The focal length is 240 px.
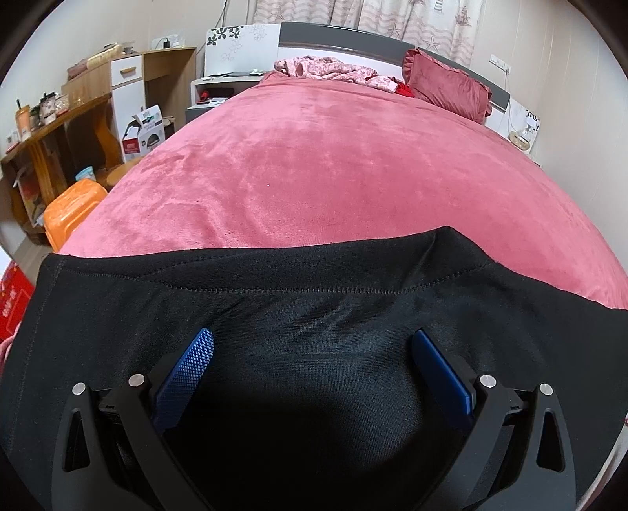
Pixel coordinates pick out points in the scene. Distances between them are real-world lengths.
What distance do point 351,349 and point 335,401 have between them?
0.092 feet

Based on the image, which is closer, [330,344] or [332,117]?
[330,344]

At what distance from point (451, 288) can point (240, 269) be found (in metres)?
0.134

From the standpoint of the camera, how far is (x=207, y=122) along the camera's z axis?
0.353 metres

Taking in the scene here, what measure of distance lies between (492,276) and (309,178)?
184mm

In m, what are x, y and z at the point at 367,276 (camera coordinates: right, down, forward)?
(0.032, 0.009, 0.140)

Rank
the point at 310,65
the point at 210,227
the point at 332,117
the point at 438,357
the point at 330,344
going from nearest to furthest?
1. the point at 438,357
2. the point at 330,344
3. the point at 210,227
4. the point at 332,117
5. the point at 310,65

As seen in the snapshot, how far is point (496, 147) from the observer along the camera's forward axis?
64.1cm

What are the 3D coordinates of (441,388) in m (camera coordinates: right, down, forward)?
(0.050, 0.050, 0.077)

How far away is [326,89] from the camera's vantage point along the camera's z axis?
2.257ft

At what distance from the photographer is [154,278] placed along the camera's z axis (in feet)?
0.422

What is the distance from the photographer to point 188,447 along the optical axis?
0.244 ft

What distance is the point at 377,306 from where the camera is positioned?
0.131 meters

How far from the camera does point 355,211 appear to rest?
19.9cm

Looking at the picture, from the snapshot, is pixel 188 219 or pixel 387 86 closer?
pixel 188 219

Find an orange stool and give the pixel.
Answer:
[71, 208]

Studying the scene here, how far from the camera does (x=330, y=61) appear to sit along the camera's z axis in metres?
1.090

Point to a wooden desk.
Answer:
[46, 166]

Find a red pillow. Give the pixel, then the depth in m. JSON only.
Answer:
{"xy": [448, 89], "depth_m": 1.201}

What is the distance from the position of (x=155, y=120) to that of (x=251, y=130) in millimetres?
1219

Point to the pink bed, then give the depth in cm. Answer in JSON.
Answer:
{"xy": [334, 165], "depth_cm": 25.1}

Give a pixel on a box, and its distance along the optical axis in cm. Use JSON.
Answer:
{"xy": [143, 132], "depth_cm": 93.3}
